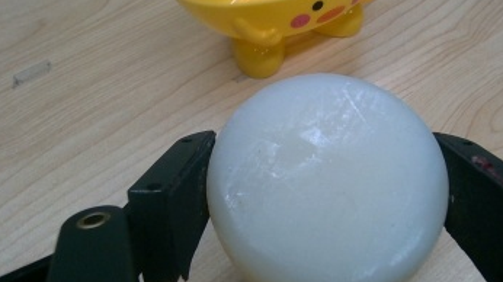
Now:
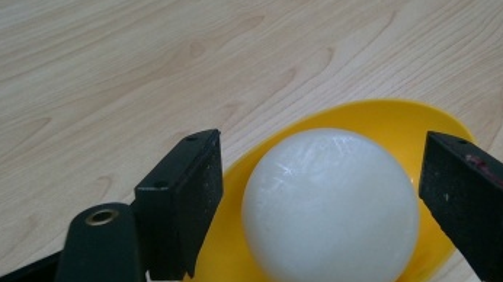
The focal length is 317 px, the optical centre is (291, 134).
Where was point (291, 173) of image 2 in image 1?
moved
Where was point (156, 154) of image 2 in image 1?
out of view
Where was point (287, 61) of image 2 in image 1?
out of view
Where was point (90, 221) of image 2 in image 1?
on the gripper
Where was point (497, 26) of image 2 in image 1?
out of view
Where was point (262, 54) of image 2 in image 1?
out of view
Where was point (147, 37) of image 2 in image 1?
out of view
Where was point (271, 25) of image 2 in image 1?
out of view
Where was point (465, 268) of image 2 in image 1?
[402, 51]
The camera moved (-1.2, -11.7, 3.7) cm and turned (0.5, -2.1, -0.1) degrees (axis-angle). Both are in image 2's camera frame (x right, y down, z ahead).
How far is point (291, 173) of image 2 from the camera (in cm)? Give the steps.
In image 1: it moved, so can't triangulate
Estimated depth ≈ 11.4 cm
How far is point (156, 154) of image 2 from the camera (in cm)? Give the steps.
In image 1: out of view, so can't triangulate
Estimated depth ≈ 18.9 cm
